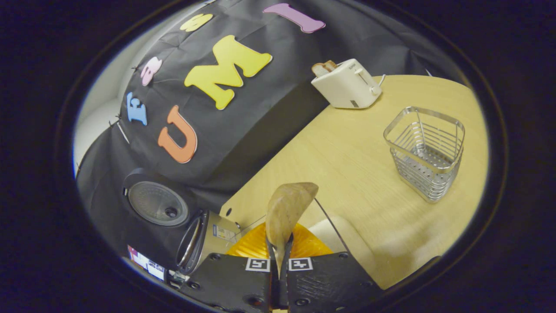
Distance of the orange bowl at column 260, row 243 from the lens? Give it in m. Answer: 0.098 meters.
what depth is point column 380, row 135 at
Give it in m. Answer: 0.270 meters.
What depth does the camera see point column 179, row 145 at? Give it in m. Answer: 0.705 meters.
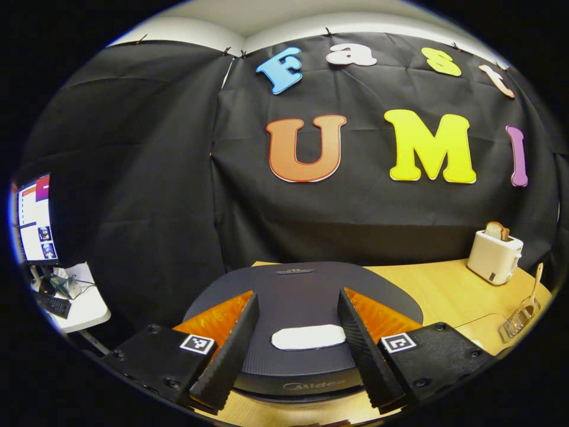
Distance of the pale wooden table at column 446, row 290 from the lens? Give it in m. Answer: 0.342 meters.
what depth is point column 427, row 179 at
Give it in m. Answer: 0.483 meters.
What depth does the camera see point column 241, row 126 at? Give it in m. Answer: 0.743 meters.
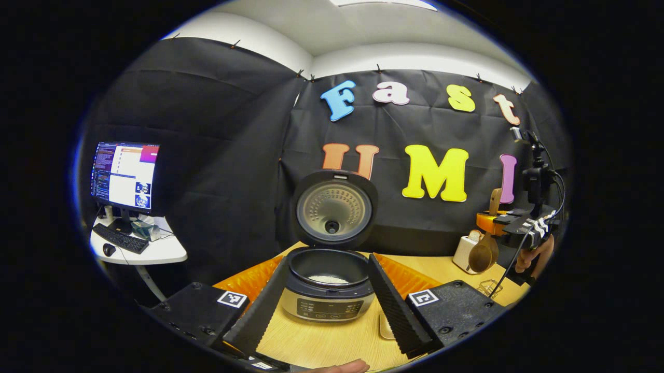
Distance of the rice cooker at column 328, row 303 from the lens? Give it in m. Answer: 0.209 meters.
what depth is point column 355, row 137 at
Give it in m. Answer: 0.890 meters.
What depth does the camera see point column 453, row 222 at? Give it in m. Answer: 0.623 meters.
